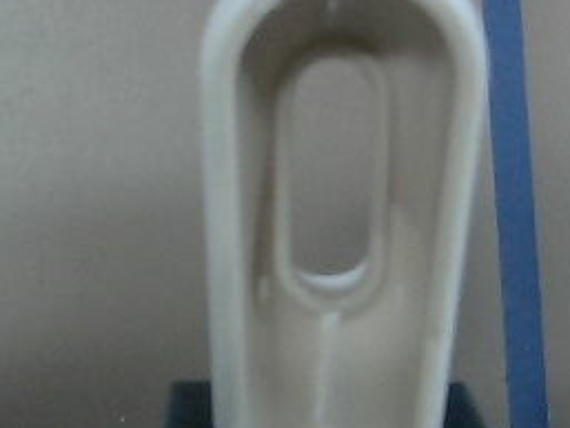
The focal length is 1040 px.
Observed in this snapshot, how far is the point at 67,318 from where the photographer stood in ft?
0.807

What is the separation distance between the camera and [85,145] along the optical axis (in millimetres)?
247

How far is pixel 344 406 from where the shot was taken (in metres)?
0.156

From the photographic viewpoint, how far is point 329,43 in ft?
0.458

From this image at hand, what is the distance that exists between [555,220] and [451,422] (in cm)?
12.8

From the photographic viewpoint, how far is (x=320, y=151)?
0.252m

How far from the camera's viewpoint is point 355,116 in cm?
25.3

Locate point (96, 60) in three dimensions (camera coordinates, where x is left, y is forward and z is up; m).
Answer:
(0.045, 0.247, 0.037)

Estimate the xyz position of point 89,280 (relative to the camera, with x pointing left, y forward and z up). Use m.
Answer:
(0.047, 0.246, -0.016)

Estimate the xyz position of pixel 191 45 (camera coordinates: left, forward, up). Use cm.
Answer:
(2.2, 24.9, 4.1)

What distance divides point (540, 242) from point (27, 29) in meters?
0.135

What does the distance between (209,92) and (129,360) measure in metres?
0.135

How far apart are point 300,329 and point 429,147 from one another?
0.111 feet

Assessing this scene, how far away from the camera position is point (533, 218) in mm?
258

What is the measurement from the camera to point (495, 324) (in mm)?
257

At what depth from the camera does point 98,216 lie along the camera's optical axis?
0.810ft
